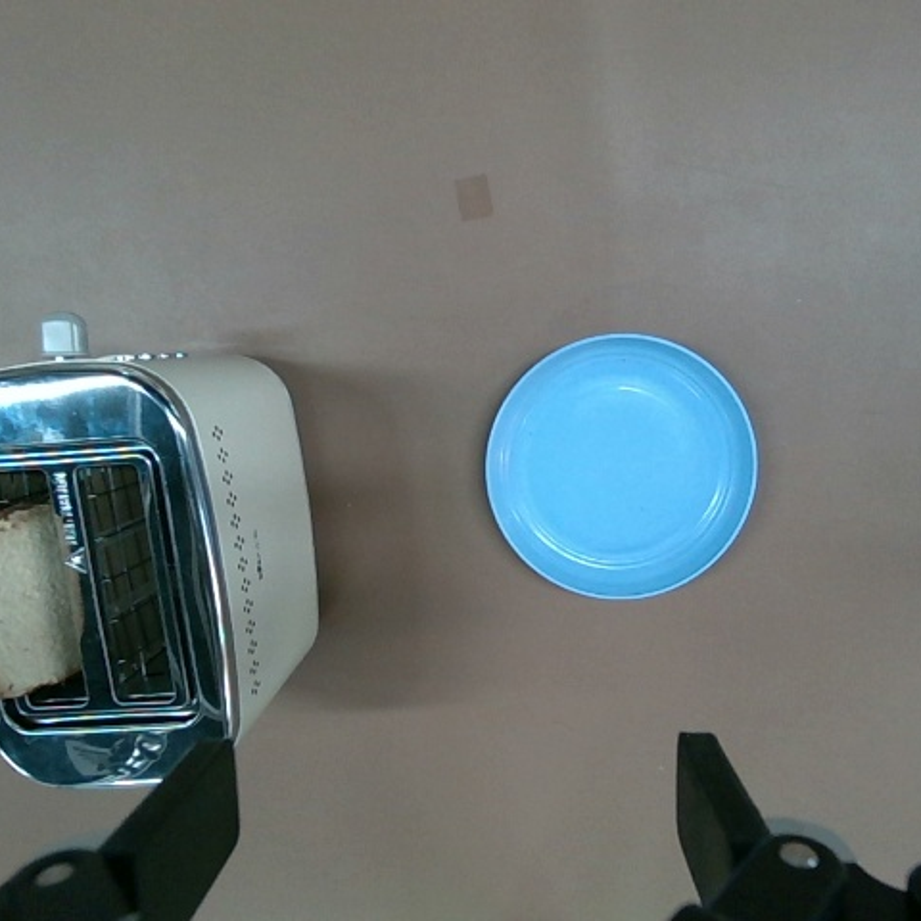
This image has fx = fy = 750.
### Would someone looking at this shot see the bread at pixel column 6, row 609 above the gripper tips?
Yes.

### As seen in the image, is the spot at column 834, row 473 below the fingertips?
No.

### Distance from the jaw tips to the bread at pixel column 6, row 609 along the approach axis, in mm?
225 millimetres.

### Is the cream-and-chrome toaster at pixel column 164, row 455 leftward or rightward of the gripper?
Left.

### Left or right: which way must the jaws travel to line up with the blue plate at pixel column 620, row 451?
Right.

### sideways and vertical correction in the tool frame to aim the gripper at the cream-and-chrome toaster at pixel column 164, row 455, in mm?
175 millimetres left, 49 millimetres up.

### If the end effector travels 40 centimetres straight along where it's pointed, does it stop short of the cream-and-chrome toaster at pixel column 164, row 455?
No.

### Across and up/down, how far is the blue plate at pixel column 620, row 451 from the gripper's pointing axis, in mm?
93 millimetres right, 40 millimetres up.

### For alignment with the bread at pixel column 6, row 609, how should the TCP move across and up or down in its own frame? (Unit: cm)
25.7 centimetres left, 3.2 centimetres down.

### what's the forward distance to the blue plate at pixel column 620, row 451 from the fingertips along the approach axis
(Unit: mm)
398 millimetres.

